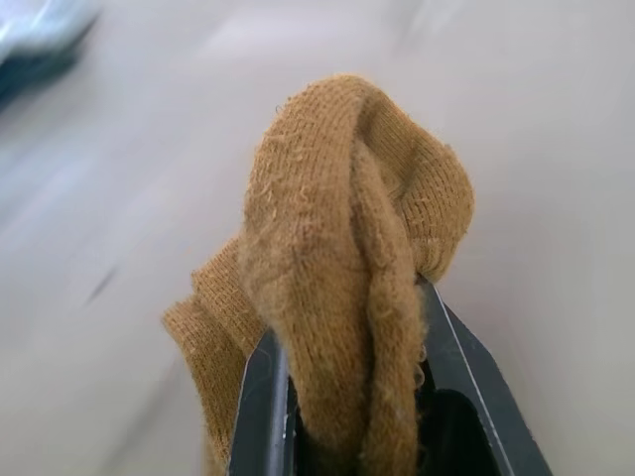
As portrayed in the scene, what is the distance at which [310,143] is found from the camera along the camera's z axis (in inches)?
2.66

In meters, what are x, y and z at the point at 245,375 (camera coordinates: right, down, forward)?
(-0.010, 0.022, 0.061)

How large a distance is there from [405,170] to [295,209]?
41 mm

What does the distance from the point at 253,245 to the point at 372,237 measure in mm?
20

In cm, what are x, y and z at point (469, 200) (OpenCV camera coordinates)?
(3.7, -0.9, 9.2)

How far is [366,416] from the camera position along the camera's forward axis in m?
0.057

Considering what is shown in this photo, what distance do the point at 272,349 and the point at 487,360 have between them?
0.115 ft

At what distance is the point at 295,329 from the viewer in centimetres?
5.9

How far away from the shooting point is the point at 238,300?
97 millimetres

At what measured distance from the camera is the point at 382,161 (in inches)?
3.60

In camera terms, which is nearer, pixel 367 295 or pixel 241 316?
pixel 367 295

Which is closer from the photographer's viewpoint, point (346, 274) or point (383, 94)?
point (346, 274)

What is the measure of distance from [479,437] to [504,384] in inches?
0.39

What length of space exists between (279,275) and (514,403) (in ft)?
0.133

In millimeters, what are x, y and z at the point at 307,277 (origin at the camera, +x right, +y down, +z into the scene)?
(-1, 6, 59)

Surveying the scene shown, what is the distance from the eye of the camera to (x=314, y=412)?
0.056 meters

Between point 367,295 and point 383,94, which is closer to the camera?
point 367,295

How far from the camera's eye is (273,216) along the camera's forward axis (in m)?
0.064

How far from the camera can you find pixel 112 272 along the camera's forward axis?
0.165 metres

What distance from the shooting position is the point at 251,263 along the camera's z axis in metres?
0.068

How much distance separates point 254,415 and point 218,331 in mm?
45
